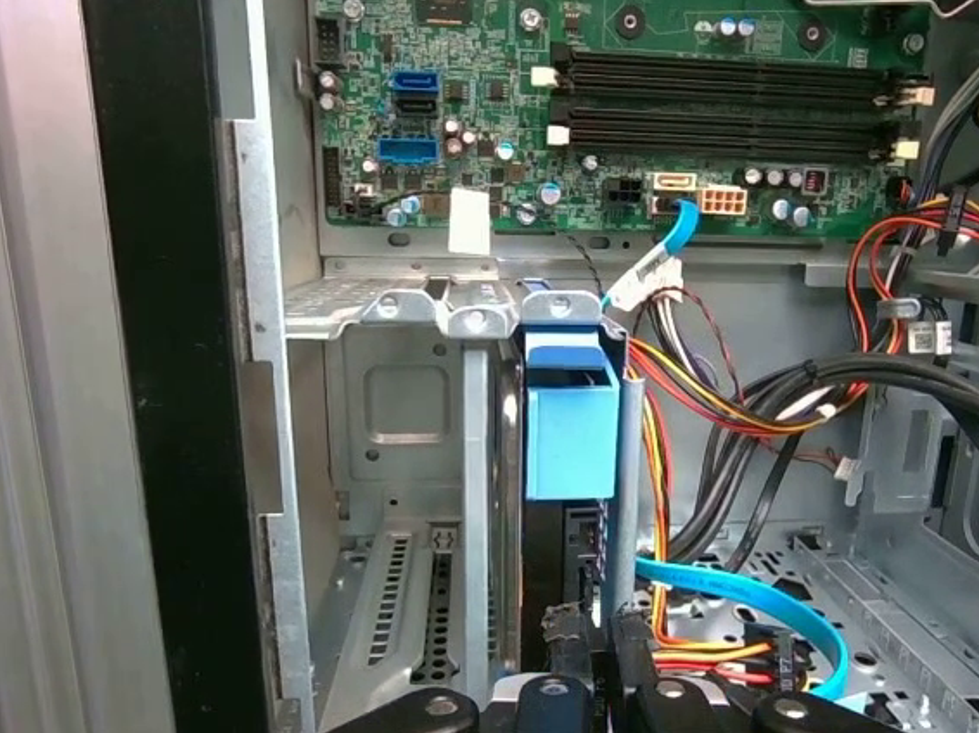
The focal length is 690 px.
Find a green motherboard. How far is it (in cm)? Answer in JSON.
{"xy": [594, 95], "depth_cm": 26.2}
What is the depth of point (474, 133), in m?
0.265
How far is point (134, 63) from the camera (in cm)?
11.2
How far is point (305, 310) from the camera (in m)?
0.166
